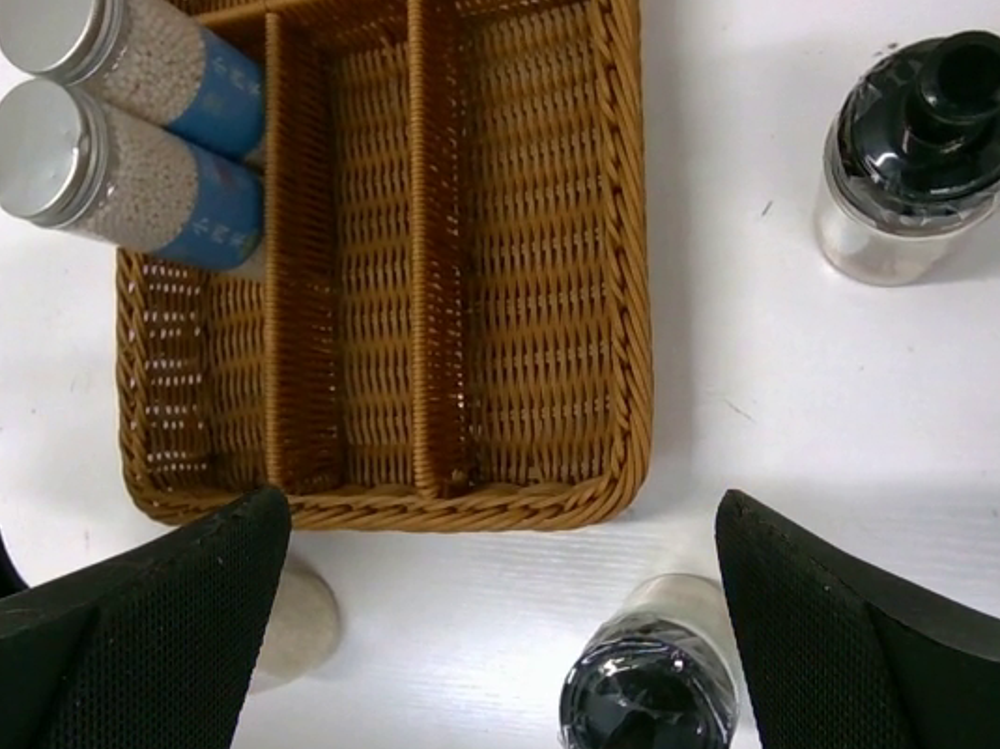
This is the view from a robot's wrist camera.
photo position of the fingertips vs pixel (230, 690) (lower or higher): higher
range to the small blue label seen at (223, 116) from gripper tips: 30.7 centimetres
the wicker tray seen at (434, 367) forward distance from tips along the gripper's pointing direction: 16.0 centimetres
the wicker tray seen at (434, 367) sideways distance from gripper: left by 4.0 centimetres
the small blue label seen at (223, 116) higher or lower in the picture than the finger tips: higher
